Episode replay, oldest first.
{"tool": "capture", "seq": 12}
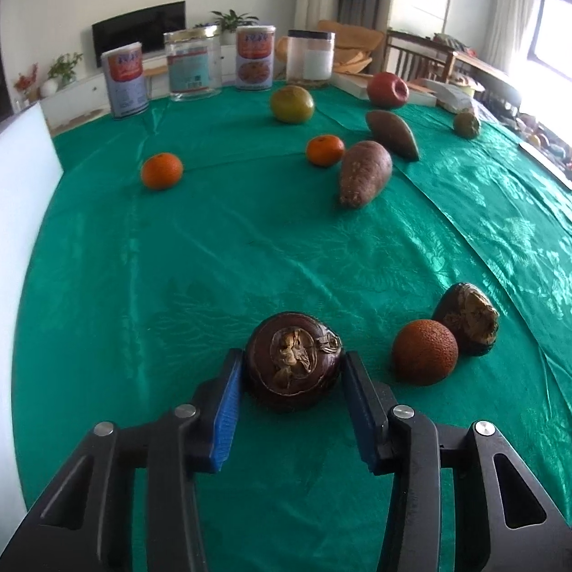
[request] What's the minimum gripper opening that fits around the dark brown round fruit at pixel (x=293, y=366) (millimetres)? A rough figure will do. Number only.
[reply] 38
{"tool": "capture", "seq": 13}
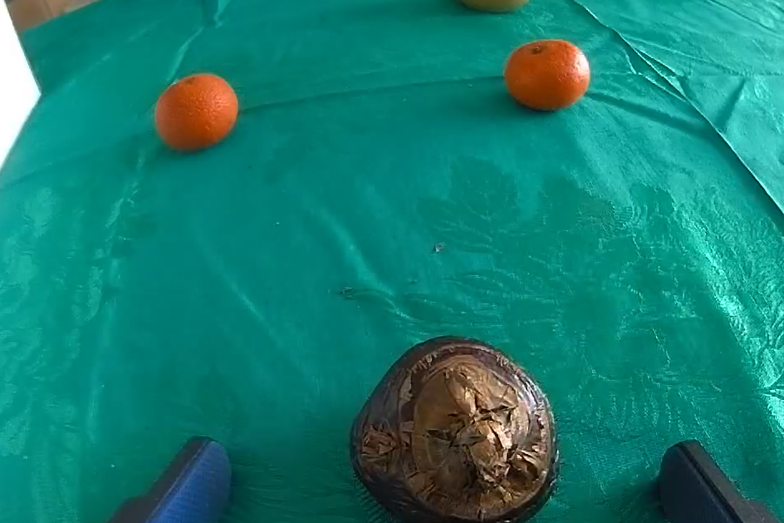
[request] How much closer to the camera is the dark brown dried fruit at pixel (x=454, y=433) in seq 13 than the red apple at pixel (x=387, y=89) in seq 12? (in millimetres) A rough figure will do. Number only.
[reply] 252
